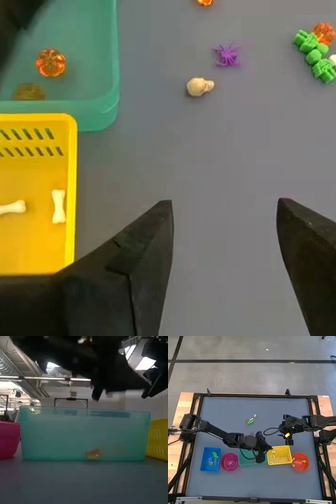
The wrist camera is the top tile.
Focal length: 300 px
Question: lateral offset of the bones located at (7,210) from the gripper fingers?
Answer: Left: 14.6 cm

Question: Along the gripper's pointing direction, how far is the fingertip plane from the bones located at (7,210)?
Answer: 9.7 cm

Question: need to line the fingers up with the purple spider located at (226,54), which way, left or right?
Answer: Right

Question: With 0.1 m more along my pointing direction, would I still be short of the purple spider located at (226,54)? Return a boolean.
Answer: True

